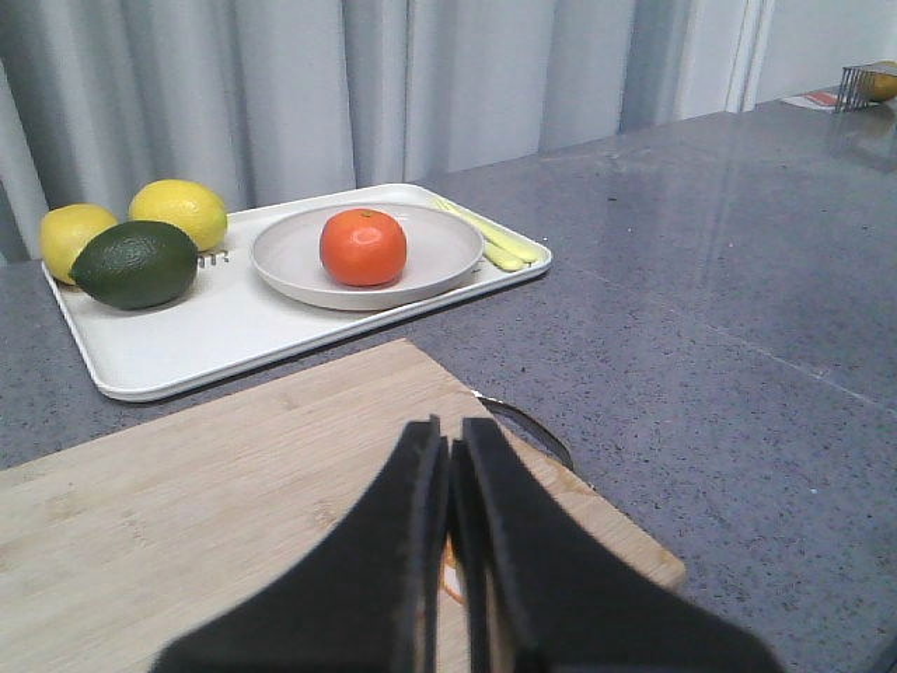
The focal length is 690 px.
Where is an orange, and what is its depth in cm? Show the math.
Location: (362, 239)
Endpoints: (320, 246), (405, 246)
Span in pixels = 405 - 320 = 85 px
Physical span ~ 6.7 cm
Depth = focal length * physical span / span in pixels = 690 * 6.7 / 85 = 54.4 cm
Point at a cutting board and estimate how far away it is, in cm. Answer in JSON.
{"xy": [138, 532], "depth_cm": 32.2}
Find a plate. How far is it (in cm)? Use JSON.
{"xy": [443, 244], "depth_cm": 64.9}
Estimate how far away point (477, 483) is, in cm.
9.8
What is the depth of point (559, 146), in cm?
102.7
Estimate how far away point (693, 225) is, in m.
0.718
